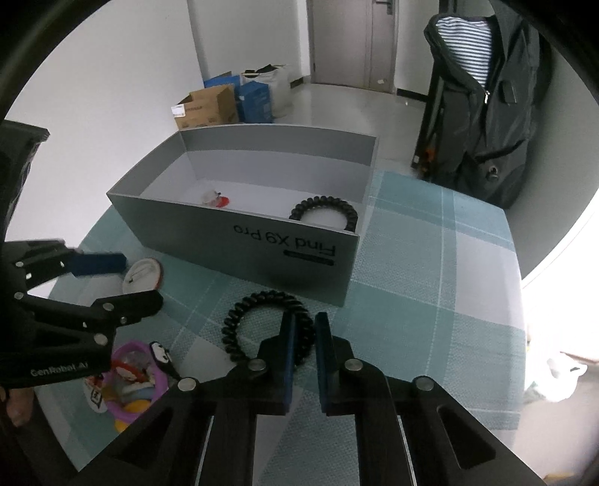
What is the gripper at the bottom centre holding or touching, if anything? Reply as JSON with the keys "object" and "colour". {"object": "coiled hair tie", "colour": "black"}
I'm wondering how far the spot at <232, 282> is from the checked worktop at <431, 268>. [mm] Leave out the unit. 135
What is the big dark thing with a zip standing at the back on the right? It looks like a dark bag, partly open with striped fabric showing.
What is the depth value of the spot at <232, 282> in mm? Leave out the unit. 146
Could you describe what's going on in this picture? A robotic gripper is working over a table covered with a teal and white checked cloth, where an open grey box and some small items sit. Another gripper labelled GenRobot.AI comes in from the left. Behind the table are cardboard and blue boxes, a dark bag and a closed door.
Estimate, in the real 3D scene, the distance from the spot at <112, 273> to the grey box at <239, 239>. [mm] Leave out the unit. 137
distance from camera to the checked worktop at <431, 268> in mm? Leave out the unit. 143
